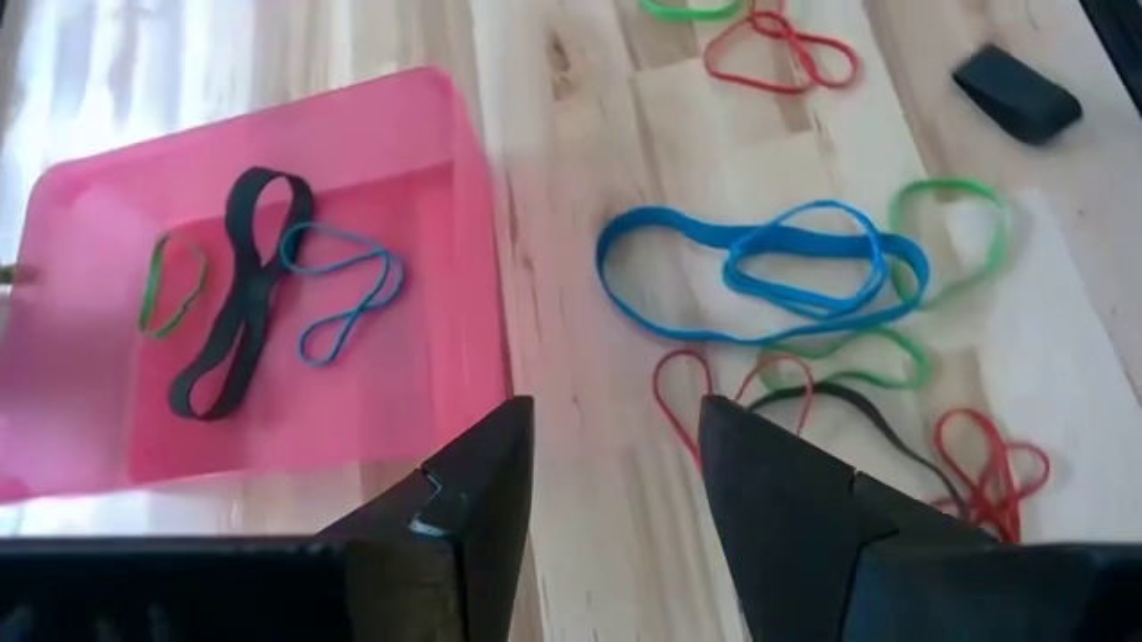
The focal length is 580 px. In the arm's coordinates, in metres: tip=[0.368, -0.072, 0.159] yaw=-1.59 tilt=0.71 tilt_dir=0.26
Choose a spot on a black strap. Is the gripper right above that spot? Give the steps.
Black strap: pixel (243, 314)
Where the gripper would land: (683, 482)
Offset right in the image ≈ -0.245 m
Offset up in the image ≈ 0.096 m
Image right, in the arm's axes = (cos(yaw), sin(yaw)) = (cos(-1.59), sin(-1.59)) = (-0.019, -1.000)
Image up, in the arm's axes = (-sin(yaw), cos(yaw)) = (1.000, -0.019)
Move = offset right × image right + offset up × image up = -0.245 × (-0.019, -1.000) + 0.096 × (1.000, -0.019) = (0.101, 0.243) m
Goal = tip + move = (0.368, -0.072) + (0.101, 0.243) = (0.469, 0.171) m
Length of the move = √(0.101² + 0.243²) = 0.263 m
Lined up (within 0.02 m)? 0.263 ≥ 0.02, so no
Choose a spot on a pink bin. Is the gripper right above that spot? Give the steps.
Pink bin: pixel (375, 139)
Where the gripper would land: (683, 482)
Offset right in the image ≈ -0.155 m
Offset up in the image ≈ 0.183 m
Image right, in the arm's axes = (cos(yaw), sin(yaw)) = (cos(-1.59), sin(-1.59)) = (-0.019, -1.000)
Image up, in the arm's axes = (-sin(yaw), cos(yaw)) = (1.000, -0.019)
Move = offset right × image right + offset up × image up = -0.155 × (-0.019, -1.000) + 0.183 × (1.000, -0.019) = (0.186, 0.152) m
Goal = tip + move = (0.368, -0.072) + (0.186, 0.152) = (0.554, 0.080) m
Length of the move = √(0.186² + 0.152²) = 0.240 m
Lined up (within 0.02 m)? 0.240 ≥ 0.02, so no
